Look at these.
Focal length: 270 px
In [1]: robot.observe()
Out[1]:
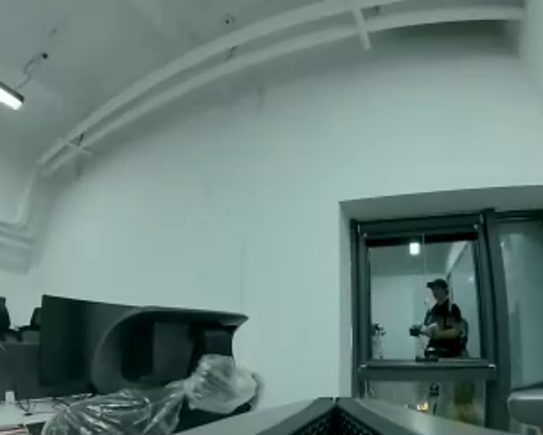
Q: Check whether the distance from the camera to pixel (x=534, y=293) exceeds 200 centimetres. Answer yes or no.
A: no
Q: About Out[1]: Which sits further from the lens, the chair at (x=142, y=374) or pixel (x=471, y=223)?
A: pixel (x=471, y=223)
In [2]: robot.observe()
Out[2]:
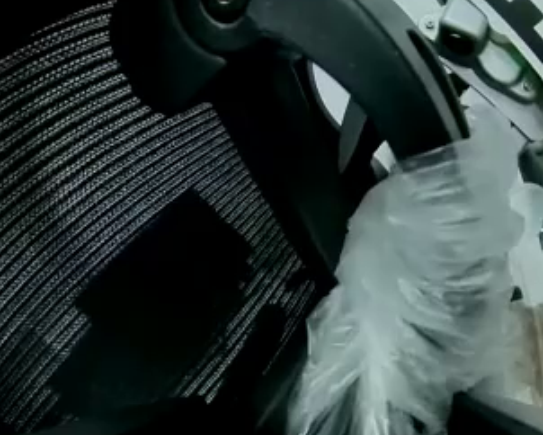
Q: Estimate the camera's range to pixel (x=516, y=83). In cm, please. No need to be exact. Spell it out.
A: twelve centimetres
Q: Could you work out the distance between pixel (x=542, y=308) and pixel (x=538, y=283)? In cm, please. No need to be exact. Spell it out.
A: eleven centimetres
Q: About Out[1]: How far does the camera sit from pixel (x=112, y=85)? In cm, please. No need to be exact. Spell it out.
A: two hundred seventy-one centimetres
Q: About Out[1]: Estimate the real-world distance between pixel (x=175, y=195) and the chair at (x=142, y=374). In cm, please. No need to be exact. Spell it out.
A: one hundred seventy-four centimetres
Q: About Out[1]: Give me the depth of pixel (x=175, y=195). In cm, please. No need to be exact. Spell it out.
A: two hundred four centimetres
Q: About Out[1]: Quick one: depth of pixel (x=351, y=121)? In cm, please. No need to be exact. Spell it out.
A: one hundred fifty-two centimetres
